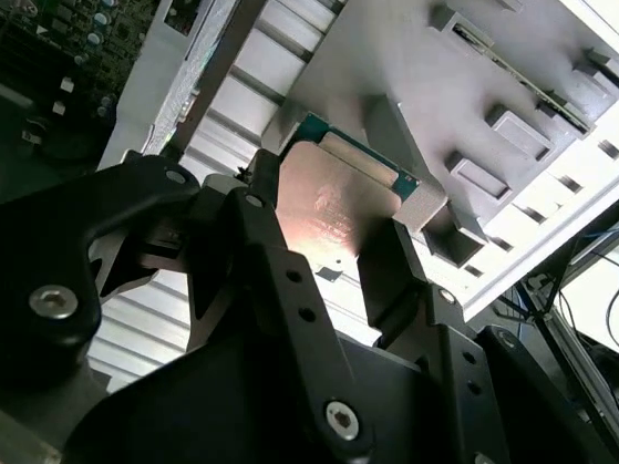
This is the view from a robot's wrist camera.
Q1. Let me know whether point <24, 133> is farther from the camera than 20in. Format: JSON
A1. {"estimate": false}

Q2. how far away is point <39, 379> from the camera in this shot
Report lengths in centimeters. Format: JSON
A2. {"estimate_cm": 6.0}

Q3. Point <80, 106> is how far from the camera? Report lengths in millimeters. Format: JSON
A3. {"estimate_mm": 325}

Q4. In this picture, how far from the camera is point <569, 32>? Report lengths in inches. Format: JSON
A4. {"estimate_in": 12.5}

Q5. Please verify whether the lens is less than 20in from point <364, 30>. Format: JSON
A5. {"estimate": true}

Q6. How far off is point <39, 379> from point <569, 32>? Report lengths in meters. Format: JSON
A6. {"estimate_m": 0.378}

